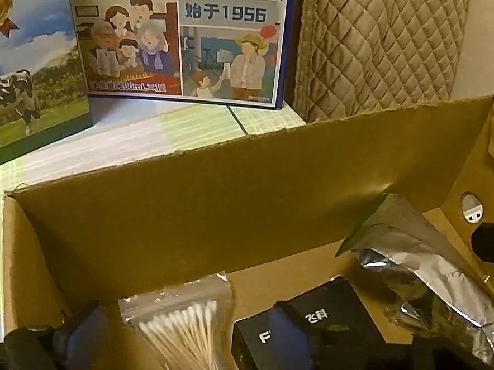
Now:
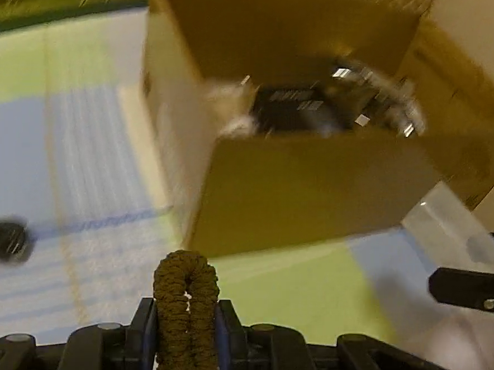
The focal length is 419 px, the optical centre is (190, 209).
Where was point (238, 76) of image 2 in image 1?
[212, 267]
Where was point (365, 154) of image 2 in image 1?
out of view
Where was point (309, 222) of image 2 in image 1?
out of view
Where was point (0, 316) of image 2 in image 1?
out of view
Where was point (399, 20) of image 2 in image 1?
[462, 118]
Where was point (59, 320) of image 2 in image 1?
out of view
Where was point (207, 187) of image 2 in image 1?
out of view
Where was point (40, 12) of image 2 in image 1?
out of view
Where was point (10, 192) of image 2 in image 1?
out of view
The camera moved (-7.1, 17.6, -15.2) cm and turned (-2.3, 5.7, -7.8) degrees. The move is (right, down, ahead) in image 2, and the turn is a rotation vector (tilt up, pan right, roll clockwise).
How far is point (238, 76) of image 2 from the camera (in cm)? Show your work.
Match in image 1: (212, 267)
Lens distortion: too large to triangulate
Depth ≈ 44.5 cm
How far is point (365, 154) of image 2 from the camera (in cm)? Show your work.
Match in image 1: out of view, so can't triangulate
Depth ≈ 24.9 cm
